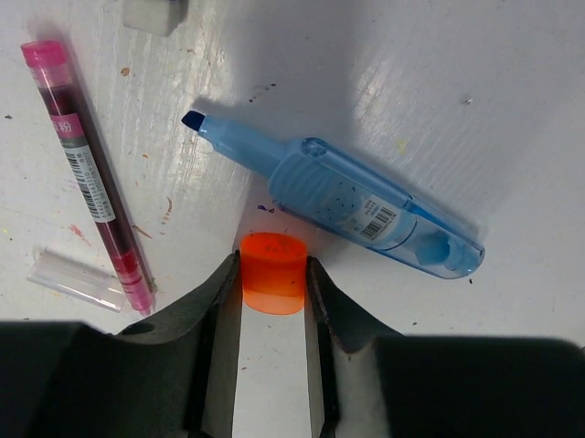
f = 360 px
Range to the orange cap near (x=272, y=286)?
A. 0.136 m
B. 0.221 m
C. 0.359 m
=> A. 0.136 m
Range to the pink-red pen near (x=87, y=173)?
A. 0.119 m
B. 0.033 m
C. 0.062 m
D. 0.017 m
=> A. 0.119 m
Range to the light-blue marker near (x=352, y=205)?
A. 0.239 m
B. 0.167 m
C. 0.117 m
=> C. 0.117 m
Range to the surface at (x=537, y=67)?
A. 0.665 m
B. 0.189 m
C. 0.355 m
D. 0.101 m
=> D. 0.101 m
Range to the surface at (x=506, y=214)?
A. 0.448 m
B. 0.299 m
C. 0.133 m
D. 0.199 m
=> C. 0.133 m
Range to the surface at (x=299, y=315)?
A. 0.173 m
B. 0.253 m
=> A. 0.173 m
